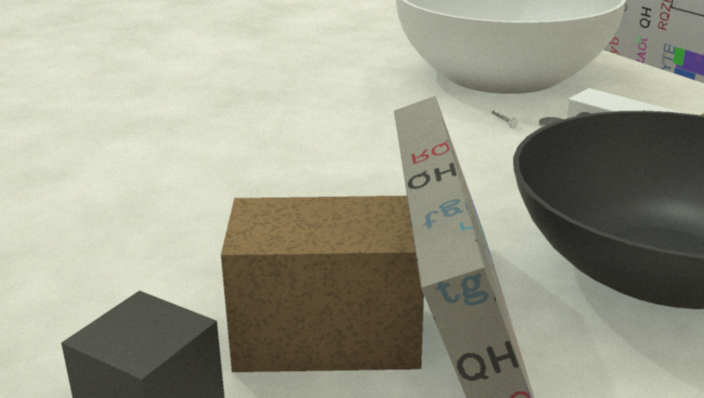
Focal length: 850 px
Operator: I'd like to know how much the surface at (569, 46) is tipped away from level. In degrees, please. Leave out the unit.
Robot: 73
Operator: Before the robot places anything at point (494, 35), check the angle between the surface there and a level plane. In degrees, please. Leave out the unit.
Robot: 82
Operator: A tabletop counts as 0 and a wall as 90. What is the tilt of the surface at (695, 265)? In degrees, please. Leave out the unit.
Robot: 73
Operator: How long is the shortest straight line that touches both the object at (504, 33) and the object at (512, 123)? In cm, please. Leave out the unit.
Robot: 3.1
